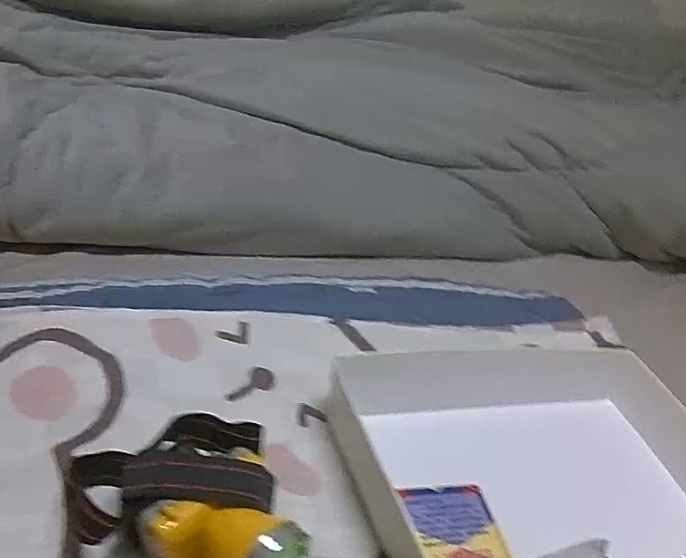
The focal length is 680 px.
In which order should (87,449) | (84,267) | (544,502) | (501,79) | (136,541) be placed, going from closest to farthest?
(136,541) → (87,449) → (544,502) → (84,267) → (501,79)

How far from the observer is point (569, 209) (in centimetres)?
80.2

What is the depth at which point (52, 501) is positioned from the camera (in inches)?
13.51

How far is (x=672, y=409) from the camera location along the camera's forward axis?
0.485m

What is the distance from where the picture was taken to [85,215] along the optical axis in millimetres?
606

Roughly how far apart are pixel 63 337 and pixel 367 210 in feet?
1.158

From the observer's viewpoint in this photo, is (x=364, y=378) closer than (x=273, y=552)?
No

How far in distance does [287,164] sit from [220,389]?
304 mm

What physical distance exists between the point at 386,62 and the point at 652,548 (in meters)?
0.653

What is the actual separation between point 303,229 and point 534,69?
1.777 feet

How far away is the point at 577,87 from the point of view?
1.004 m

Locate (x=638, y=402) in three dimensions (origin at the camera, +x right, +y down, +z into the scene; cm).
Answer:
(24.6, 8.7, 52.1)

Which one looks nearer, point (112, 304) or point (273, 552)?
point (273, 552)

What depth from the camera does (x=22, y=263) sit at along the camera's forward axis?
1.954ft

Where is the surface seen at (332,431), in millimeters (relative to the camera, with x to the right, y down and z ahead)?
(-6, 101, 443)

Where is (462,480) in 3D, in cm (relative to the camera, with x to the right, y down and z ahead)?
(8.0, 12.7, 42.7)

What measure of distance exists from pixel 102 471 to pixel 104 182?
1.155 ft

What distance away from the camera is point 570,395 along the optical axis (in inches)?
20.86

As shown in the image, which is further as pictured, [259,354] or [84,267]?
[84,267]

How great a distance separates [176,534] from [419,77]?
65.3 centimetres

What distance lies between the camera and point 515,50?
100.2 centimetres

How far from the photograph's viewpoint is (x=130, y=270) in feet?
1.998

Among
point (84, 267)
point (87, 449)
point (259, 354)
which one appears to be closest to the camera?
point (87, 449)
